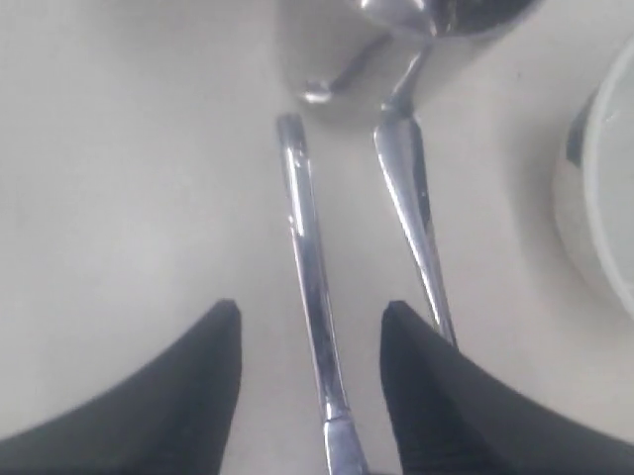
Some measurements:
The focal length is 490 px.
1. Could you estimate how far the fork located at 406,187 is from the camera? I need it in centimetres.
about 19.0 cm
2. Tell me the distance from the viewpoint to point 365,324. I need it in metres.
about 0.184 m
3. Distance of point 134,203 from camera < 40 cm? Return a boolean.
true
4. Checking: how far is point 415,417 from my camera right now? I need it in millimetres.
about 91 mm
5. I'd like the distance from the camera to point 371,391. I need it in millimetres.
about 180 mm
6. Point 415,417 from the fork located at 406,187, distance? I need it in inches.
about 4.4 in
